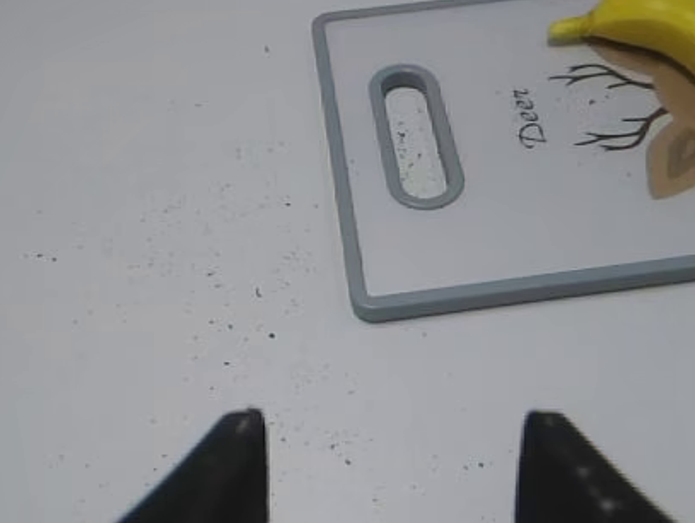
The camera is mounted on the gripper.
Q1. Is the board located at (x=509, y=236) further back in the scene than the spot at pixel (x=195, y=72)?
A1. no

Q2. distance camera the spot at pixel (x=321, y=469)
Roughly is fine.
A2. 35 centimetres

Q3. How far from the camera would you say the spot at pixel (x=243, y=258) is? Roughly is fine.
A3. 41 centimetres

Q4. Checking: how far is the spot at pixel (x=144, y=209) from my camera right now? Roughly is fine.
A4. 43 centimetres

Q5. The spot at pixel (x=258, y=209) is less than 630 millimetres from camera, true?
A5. yes

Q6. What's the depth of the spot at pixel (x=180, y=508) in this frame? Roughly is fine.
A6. 9 centimetres

